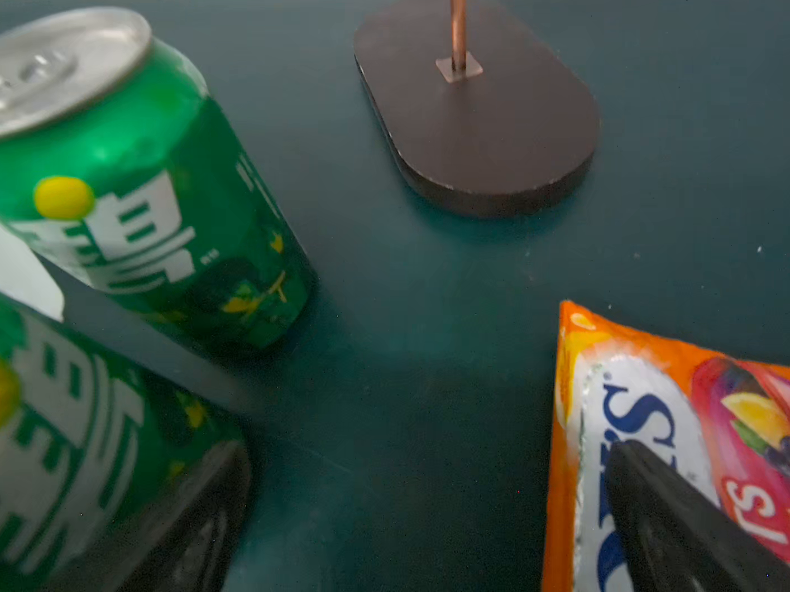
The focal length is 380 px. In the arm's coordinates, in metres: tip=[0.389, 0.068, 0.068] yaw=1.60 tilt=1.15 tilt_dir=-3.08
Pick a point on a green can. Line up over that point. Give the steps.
Green can: pixel (78, 125)
Going straight down, the gripper lands at: (429, 502)
Error right in the image ≈ -0.082 m
Error up in the image ≈ 0.060 m
Image right, in the arm's axes = (cos(yaw), sin(yaw)) = (cos(1.60), sin(1.60)) = (-0.029, 1.000)
Image up, in the arm's axes = (-sin(yaw), cos(yaw)) = (-1.000, -0.029)
Move = error right * image right + error up * image up = -0.082 * (-0.029, 1.000) + 0.060 * (-1.000, -0.029) = (-0.058, -0.084) m
Goal = tip + move = (0.389, 0.068) + (-0.058, -0.084) = (0.331, -0.016) m
Distance to move = sqrt((-0.058)^2 + (-0.084)^2) = 0.102 m
Lined up before the move (within 0.02 m)? 0.102 >= 0.02, so no
